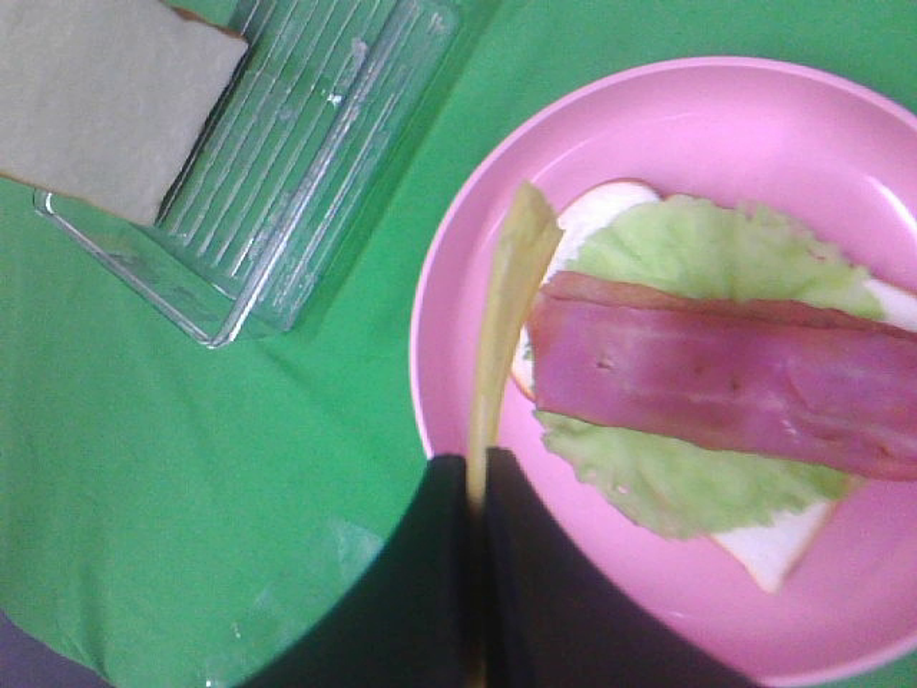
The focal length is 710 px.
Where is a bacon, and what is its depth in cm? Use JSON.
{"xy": [775, 379], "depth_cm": 22.9}
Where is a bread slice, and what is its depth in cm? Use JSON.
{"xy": [112, 85], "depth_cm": 32.3}
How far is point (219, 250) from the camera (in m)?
0.364
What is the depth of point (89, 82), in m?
0.315
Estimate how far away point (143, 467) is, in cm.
36.8
